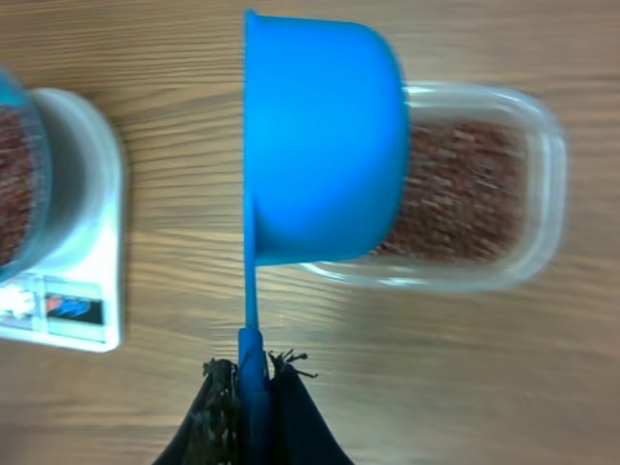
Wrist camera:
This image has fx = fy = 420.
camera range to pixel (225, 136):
0.336 m
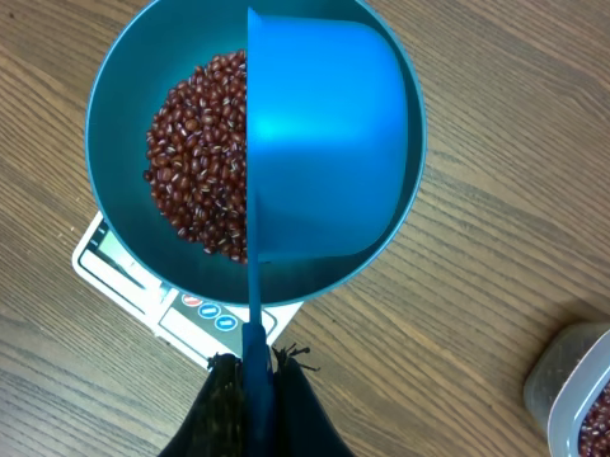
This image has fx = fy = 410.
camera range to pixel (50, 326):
0.295 m
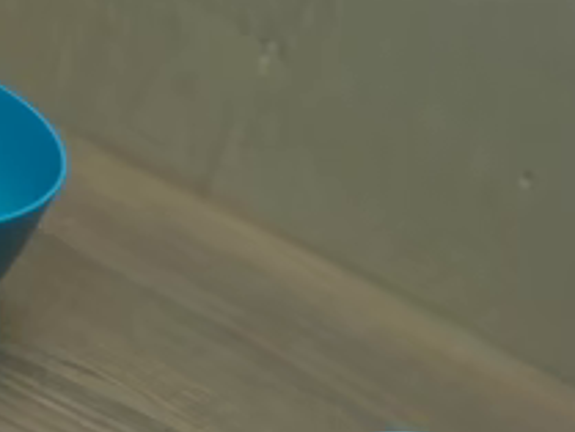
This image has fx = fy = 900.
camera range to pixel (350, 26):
0.606 m
